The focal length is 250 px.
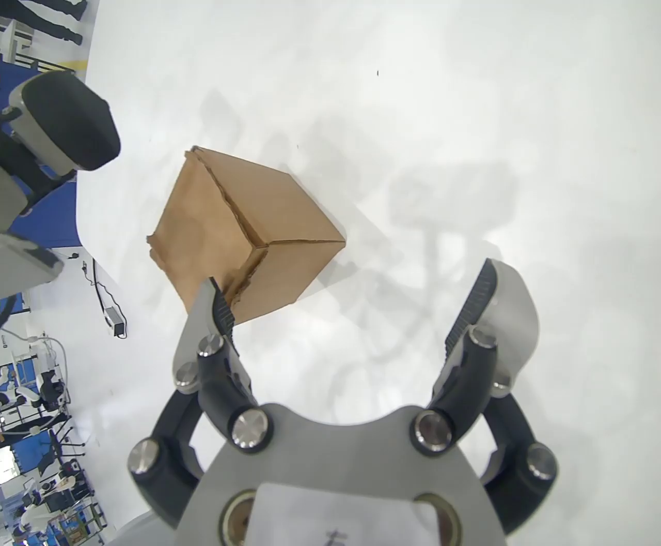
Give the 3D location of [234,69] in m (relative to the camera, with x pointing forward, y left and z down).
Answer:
(0.219, 0.101, -0.174)

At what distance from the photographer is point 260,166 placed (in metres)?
0.17

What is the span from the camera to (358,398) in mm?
190

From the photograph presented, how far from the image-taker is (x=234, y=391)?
2.59 inches

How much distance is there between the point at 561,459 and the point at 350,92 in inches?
10.26

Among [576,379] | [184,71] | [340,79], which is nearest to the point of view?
[576,379]

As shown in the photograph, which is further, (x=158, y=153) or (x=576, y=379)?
(x=158, y=153)

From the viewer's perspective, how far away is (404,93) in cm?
15.3

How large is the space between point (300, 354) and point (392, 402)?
0.272 feet

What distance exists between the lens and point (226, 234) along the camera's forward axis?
0.12 m

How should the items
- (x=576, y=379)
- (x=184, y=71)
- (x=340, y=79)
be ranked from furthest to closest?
(x=184, y=71)
(x=340, y=79)
(x=576, y=379)

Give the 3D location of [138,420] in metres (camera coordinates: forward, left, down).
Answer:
(1.752, 1.610, 1.262)

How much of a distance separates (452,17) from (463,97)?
0.159ft

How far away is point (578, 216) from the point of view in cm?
12.1

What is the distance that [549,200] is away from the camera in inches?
4.95

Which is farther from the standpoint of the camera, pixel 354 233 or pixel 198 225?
pixel 354 233

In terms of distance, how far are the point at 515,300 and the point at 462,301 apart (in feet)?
0.25

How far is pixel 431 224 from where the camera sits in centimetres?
15.3

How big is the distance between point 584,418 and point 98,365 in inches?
127.22

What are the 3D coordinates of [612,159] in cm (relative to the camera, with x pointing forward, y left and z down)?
(11.2, -12.7, -4.7)

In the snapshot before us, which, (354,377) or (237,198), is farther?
(354,377)

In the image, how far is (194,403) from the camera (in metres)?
0.07

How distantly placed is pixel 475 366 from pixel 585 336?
0.343 feet
